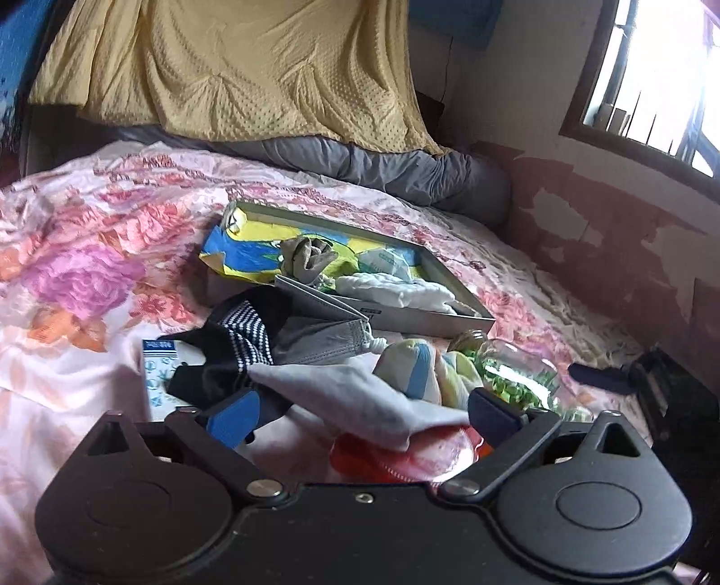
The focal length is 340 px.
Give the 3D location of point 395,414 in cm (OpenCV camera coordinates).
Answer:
(1.6, 5.1, 16.0)

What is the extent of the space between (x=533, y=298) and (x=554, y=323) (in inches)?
5.43

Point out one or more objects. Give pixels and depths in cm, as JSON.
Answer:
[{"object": "beige sock", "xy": [308, 257], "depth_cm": 33.9}, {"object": "grey-white cloth", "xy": [360, 396], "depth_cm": 16.5}, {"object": "blue-white carton", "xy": [162, 369], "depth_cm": 18.8}, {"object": "floral bedspread", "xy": [90, 252], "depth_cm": 25.8}, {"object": "grey mask", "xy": [324, 338], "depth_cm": 26.9}, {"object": "black-and-white striped sock", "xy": [243, 333], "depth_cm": 23.8}]

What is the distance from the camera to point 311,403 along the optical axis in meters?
0.171

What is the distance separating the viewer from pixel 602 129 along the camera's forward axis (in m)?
0.966

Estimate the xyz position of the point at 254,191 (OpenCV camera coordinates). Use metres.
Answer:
(-0.219, -0.240, 0.624)

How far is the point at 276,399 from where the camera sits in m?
0.243

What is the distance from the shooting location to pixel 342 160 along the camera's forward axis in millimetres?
1081

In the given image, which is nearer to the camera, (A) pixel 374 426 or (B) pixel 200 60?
(A) pixel 374 426

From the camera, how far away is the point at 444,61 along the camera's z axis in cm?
158.0

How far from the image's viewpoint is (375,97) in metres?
1.098

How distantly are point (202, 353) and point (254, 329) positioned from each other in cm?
4.6

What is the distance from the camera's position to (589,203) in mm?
997

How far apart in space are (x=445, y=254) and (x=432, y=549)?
2.549 feet

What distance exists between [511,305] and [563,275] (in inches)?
27.22

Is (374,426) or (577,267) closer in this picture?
(374,426)

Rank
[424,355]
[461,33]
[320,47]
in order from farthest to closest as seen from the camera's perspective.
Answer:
[461,33]
[320,47]
[424,355]

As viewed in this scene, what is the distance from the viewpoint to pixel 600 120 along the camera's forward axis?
38.15 inches
